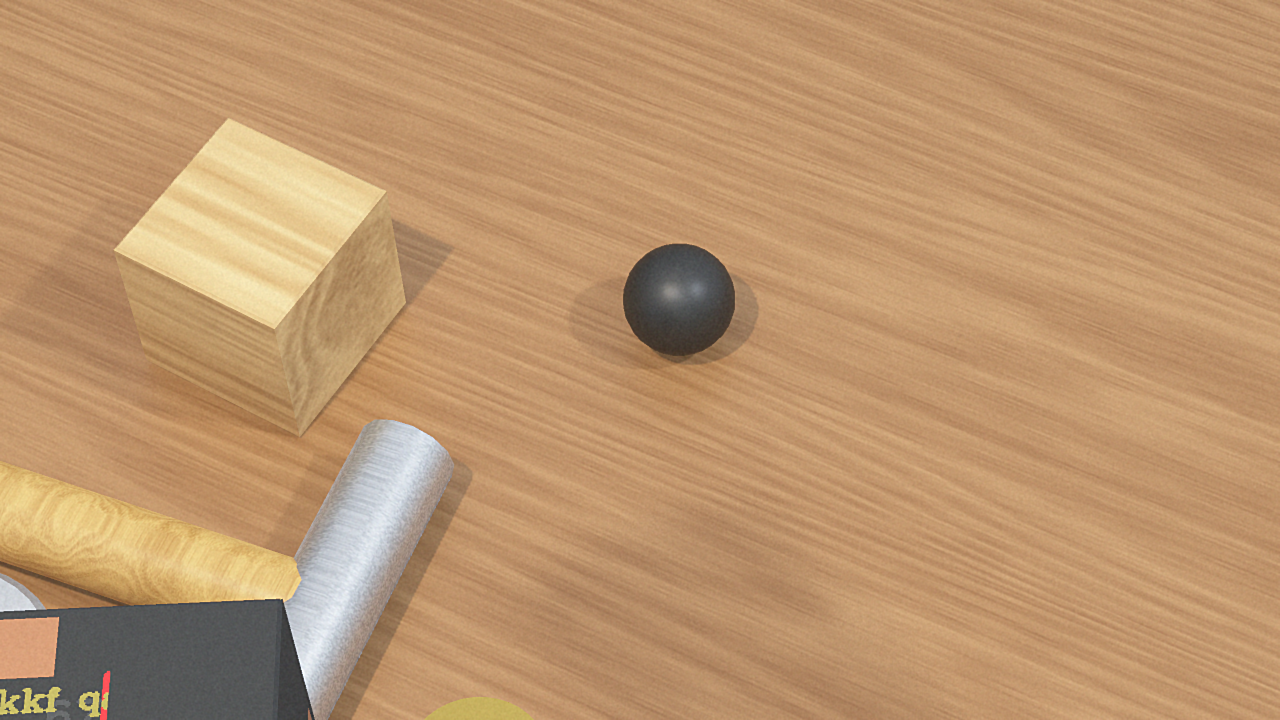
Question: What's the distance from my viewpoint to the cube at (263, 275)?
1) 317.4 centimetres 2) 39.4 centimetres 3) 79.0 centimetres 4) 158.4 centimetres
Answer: 3

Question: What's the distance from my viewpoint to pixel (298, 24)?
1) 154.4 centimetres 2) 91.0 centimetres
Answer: 2

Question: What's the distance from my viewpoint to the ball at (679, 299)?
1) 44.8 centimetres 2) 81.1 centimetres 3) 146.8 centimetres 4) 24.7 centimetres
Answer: 2

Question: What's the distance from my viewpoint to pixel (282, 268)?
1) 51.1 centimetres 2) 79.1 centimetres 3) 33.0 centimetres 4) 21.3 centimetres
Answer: 2

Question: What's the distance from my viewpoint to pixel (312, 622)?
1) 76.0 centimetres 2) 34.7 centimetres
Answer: 1

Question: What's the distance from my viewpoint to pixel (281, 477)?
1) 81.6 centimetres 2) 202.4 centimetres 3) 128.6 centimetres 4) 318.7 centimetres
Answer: 1

